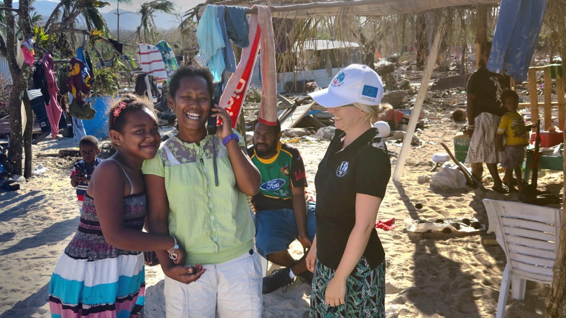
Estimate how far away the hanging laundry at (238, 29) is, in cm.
356.8
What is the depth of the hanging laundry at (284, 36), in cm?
489.1
